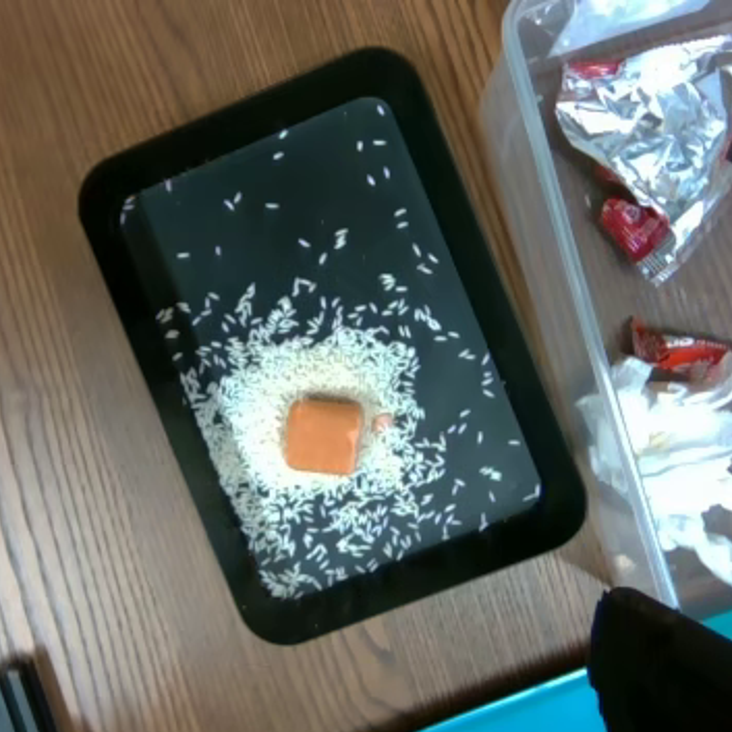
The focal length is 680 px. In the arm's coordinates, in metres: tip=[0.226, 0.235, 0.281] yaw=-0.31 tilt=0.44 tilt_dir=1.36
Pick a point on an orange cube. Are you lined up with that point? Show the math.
Orange cube: at (324, 426)
Where the gripper would land: (293, 431)
Offset right in the image ≈ 0.016 m
Offset up in the image ≈ 0.003 m
Image right, in the arm's axes = (cos(yaw), sin(yaw)) = (cos(-0.31), sin(-0.31)) = (0.952, -0.305)
Image up, in the arm's axes = (-sin(yaw), cos(yaw)) = (0.305, 0.952)
Move = offset right * image right + offset up * image up = 0.016 * (0.952, -0.305) + 0.003 * (0.305, 0.952) = (0.016, -0.002) m
New position = tip + move = (0.226, 0.235) + (0.016, -0.002) = (0.242, 0.233) m
Distance to move = sqrt(0.016^2 + (-0.002)^2) = 0.016 m
Lined up (within 0.02 m)? 0.016 < 0.02, so yes
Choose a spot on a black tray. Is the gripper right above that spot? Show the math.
Black tray: at (150, 272)
Where the gripper would land: (293, 431)
Offset right in the image ≈ -0.083 m
Offset up in the image ≈ 0.087 m
Image right, in the arm's axes = (cos(yaw), sin(yaw)) = (cos(-0.31), sin(-0.31)) = (0.952, -0.305)
Image up, in the arm's axes = (-sin(yaw), cos(yaw)) = (0.305, 0.952)
Move = offset right * image right + offset up * image up = -0.083 * (0.952, -0.305) + 0.087 * (0.305, 0.952) = (-0.052, 0.108) m
New position = tip + move = (0.226, 0.235) + (-0.052, 0.108) = (0.174, 0.343) m
Distance to move = sqrt((-0.052)^2 + 0.108^2) = 0.120 m
Lined up (within 0.02 m)? 0.120 >= 0.02, so no
